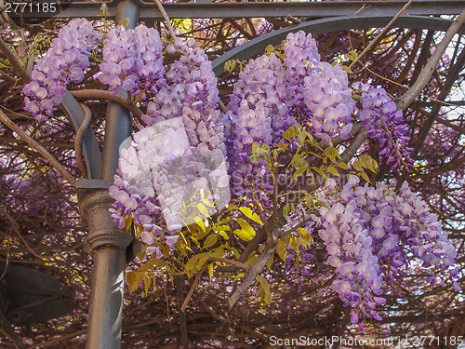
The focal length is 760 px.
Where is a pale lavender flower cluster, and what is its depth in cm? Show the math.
Position in the image: (175, 154)
Endpoints: (151, 251), (199, 48)
Apparent size = √((199 − 151)² + (251 − 48)²) = 209 px
Actual size ≈ 34.3 cm
Distance from the camera = focal length × actual size ÷ apparent size = 760 × 34.3 ÷ 209 = 124.7 cm
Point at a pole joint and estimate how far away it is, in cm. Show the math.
Position in the image: (101, 219)
Endpoints: (82, 180), (127, 261)
Apparent size = √((127 − 82)² + (261 − 180)²) = 93 px
Actual size ≈ 16.3 cm
Distance from the camera = focal length × actual size ÷ apparent size = 760 × 16.3 ÷ 93 = 133.2 cm
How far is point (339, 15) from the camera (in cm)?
174.3
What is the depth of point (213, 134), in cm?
129.2
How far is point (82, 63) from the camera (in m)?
1.38
